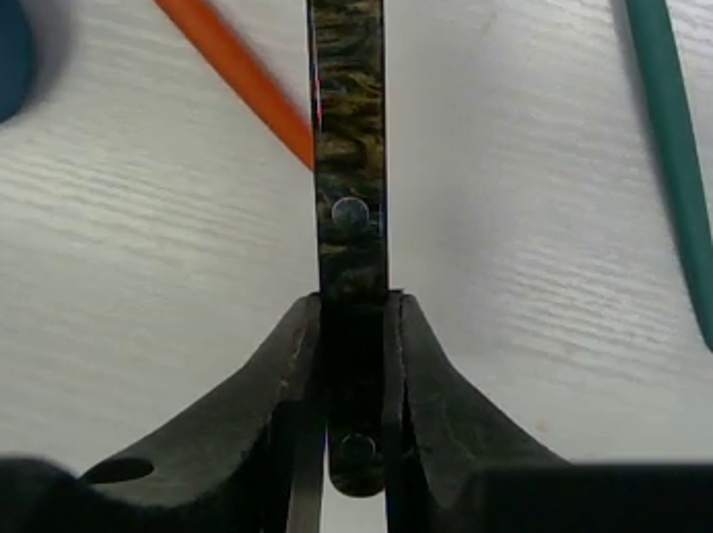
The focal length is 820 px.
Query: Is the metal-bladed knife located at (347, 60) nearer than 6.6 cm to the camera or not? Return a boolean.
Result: false
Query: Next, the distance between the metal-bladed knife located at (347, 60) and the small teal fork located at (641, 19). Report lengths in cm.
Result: 7.8 cm
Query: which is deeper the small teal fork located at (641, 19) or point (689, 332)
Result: point (689, 332)
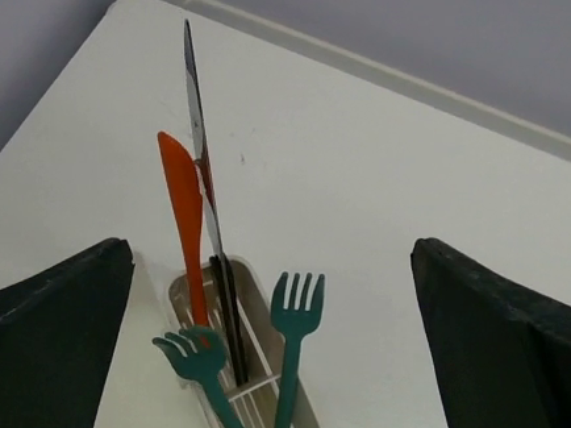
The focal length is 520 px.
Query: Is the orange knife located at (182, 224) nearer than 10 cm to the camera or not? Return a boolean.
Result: false
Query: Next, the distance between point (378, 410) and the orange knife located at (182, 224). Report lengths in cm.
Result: 23.4 cm
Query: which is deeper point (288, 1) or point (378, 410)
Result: point (288, 1)
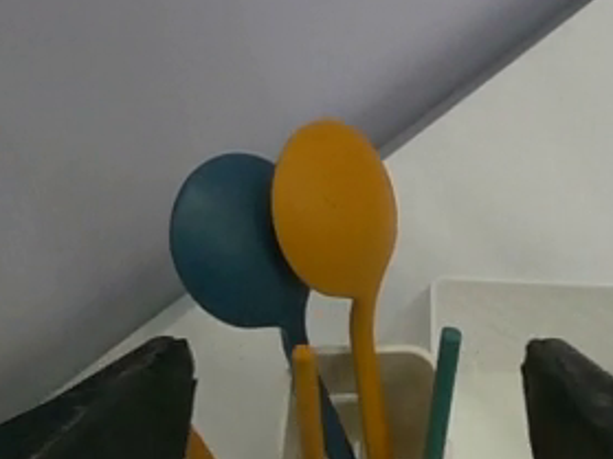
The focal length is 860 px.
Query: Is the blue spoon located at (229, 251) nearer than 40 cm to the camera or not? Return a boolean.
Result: true
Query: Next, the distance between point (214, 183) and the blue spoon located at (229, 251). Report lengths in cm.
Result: 1.7 cm
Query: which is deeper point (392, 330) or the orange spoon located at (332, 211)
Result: point (392, 330)
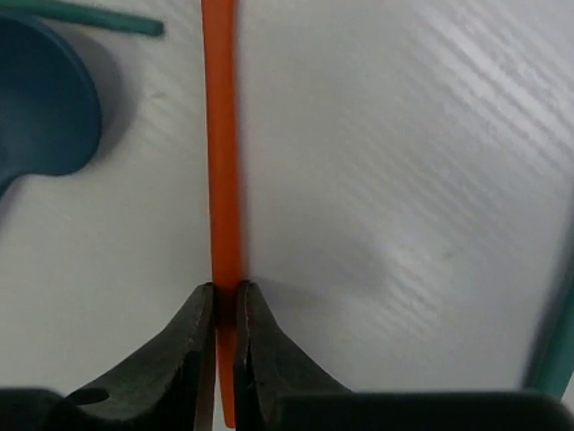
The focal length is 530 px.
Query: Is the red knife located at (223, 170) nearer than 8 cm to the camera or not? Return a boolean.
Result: false
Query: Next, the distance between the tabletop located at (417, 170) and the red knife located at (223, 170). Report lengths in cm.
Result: 4.8 cm
